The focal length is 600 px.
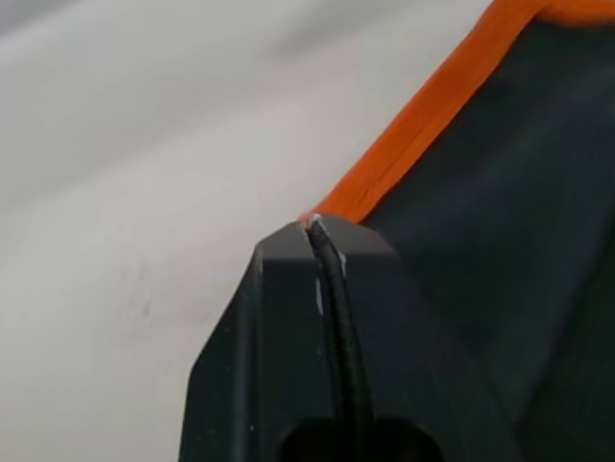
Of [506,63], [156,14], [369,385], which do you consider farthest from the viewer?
[156,14]

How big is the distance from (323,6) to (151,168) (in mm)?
83

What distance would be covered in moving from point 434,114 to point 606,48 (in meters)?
0.049

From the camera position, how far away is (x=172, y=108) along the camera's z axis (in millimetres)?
182

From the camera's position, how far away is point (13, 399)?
131mm

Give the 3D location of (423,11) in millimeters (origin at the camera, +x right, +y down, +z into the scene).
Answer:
(36, -69, 190)

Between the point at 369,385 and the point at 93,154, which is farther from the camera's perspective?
the point at 93,154

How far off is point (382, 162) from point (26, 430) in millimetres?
101

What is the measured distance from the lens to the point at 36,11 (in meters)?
0.230

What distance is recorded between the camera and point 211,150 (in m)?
0.169

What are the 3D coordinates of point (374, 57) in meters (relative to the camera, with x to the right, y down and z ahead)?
(0.020, -0.052, 0.182)

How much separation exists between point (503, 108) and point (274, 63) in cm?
7.2

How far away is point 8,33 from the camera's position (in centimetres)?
22.4

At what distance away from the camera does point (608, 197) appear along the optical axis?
5.35 inches

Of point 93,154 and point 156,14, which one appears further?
point 156,14

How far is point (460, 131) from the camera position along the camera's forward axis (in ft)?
0.495

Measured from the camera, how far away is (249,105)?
0.178 metres

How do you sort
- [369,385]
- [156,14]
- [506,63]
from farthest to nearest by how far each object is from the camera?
[156,14] > [506,63] > [369,385]

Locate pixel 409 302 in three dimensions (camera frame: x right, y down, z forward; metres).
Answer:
(0.012, 0.008, 0.073)

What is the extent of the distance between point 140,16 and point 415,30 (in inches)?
3.98

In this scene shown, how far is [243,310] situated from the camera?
0.235 feet

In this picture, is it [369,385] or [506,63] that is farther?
[506,63]
